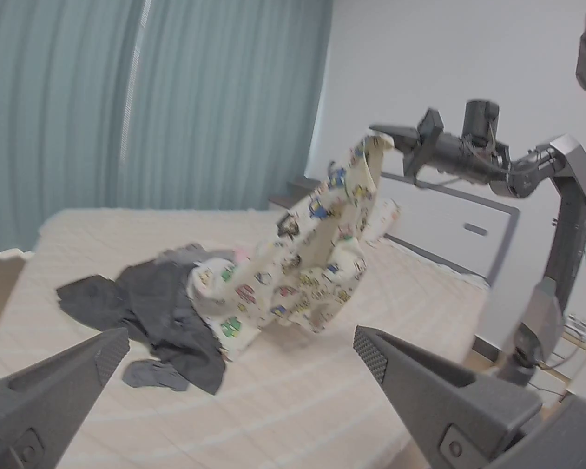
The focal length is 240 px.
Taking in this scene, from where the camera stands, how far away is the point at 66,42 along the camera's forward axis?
70.8cm

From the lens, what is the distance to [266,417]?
37.7 centimetres

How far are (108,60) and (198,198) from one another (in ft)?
3.732

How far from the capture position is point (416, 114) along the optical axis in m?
1.531

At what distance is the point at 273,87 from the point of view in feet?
5.767

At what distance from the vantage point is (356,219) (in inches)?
14.82

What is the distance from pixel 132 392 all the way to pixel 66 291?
0.345 m

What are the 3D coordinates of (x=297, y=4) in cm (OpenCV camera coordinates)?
(14.9, -200.1, 159.1)

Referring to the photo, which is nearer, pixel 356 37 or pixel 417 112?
pixel 417 112

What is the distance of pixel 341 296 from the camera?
0.436m

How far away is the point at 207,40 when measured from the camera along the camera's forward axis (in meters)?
1.273

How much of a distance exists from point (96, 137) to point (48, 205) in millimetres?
541

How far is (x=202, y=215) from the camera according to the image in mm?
1374

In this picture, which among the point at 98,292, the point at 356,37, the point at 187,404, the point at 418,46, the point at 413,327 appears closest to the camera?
the point at 187,404

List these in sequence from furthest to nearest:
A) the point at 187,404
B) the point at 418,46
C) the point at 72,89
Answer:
the point at 418,46, the point at 72,89, the point at 187,404

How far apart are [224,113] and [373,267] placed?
1414mm

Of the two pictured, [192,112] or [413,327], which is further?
[192,112]

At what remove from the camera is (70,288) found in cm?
45.3

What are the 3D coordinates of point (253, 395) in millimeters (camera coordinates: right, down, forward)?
(-63, 312, 416)

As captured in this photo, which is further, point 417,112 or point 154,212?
point 417,112

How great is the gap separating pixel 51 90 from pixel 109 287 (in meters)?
1.332

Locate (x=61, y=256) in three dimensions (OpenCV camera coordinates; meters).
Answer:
(-0.776, 0.096, 0.581)

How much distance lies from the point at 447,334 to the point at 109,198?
1849 mm
